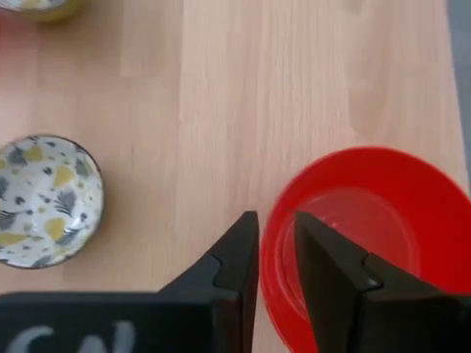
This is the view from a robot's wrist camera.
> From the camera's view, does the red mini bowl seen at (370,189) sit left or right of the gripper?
Right.
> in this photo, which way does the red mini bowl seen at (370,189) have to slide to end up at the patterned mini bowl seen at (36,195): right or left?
Left.
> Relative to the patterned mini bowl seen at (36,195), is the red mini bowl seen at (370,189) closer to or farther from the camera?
Closer.
